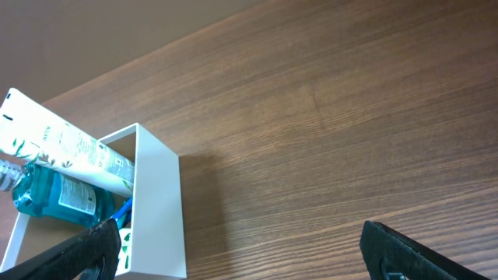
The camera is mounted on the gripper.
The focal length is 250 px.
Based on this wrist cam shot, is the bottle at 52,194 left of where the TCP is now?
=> Yes.
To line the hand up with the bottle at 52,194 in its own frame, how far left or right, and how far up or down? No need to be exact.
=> 25 cm left, 12 cm down.
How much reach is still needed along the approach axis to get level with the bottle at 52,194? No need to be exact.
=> 18 cm.
